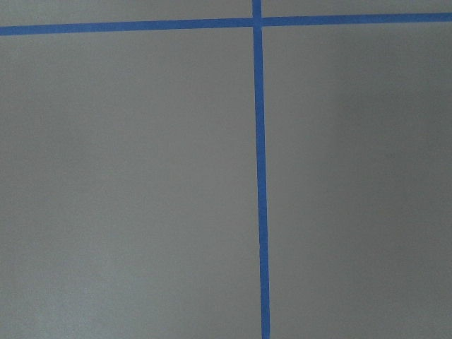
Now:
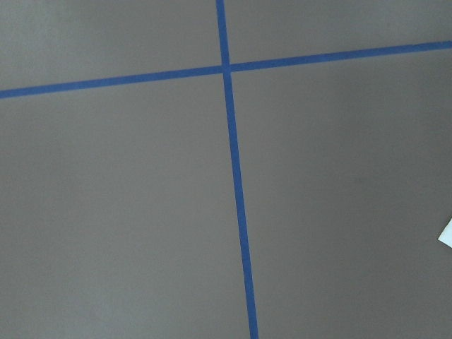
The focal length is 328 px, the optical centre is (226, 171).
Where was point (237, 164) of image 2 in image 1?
[260, 129]
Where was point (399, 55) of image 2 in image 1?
[446, 23]
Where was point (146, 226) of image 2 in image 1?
[158, 188]
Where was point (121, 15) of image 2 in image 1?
out of view
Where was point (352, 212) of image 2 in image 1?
[377, 190]
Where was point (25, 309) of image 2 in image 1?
[24, 266]
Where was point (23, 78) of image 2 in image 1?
[30, 14]
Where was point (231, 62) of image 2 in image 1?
[263, 15]
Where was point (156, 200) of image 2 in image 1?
[170, 161]
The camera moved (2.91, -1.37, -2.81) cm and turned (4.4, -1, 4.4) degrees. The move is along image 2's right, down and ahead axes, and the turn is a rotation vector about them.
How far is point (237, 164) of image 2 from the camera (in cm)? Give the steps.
Same point in image 1: (260, 129)
Lens distortion: small
With the camera's turn undone = (260, 129) rotated by (-4.4, 1, -4.4) degrees = (263, 152)
Parallax in x = 263 - 237 = 26 px
Pixels from centre = 263 - 226 = 37 px
Depth = (focal length * move right - pixels from centre * move ahead) / parallax = (328 * 2.91 - 37 * (-2.81)) / 26 = (954.48 - (-103.97)) / 26 = 1058.45 / 26 = 40.7 cm
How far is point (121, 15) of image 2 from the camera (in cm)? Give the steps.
Same point in image 1: out of view, so can't triangulate
Estimated depth: about 41.3 cm
